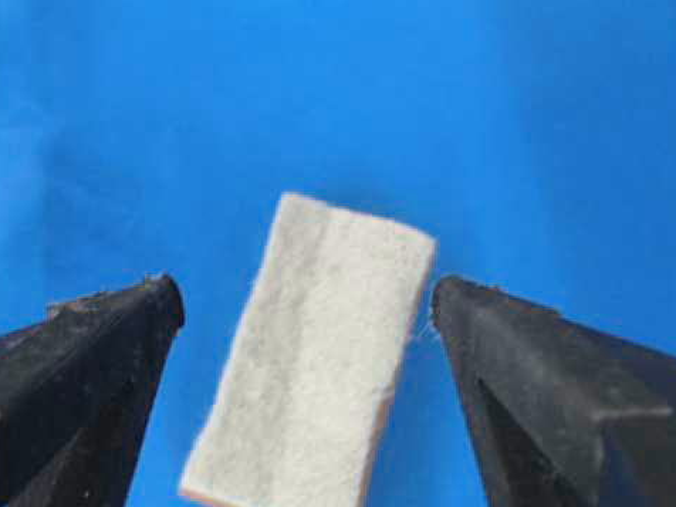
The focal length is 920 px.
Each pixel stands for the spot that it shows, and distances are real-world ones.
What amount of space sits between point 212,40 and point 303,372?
0.498 ft

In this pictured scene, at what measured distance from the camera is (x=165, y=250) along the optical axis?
342 mm

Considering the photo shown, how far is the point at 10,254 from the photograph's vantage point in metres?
0.341

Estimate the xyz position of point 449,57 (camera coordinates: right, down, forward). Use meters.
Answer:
(0.045, -0.079, 0.373)

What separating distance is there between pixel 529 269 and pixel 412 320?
0.057 m

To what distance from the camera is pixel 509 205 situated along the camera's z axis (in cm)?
35.0

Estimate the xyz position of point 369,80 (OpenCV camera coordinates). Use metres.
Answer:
(0.013, -0.069, 0.369)

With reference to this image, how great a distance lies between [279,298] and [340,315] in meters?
0.021

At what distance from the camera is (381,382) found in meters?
0.299

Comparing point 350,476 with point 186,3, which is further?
point 186,3

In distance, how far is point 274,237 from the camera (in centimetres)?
31.7

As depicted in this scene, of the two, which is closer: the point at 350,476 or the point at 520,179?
the point at 350,476

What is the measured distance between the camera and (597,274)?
34.0 centimetres

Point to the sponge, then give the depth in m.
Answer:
(313,364), 0.302 m

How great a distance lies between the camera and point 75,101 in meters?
0.365

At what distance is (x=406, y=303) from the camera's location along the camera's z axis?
1.018 ft

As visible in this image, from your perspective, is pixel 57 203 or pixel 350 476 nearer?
pixel 350 476

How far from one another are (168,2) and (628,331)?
225 millimetres
